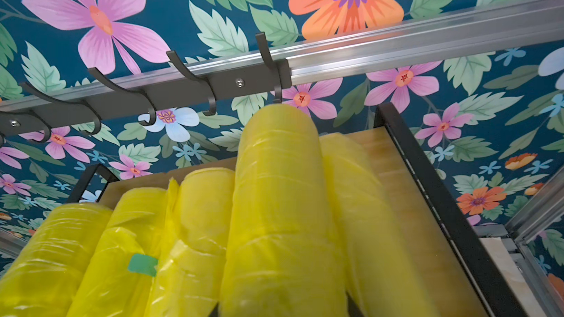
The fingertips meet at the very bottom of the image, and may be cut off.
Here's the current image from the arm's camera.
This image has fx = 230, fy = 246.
[request] how far is the yellow roll @ x=7, y=311 off the gripper centerline, left or right? Report lengths in millimetres.
[reply] left by 138
[request] Homework: given the wrist camera view, must the robot's hand move up or down to point directly at the yellow roll @ x=7, y=311?
[reply] down
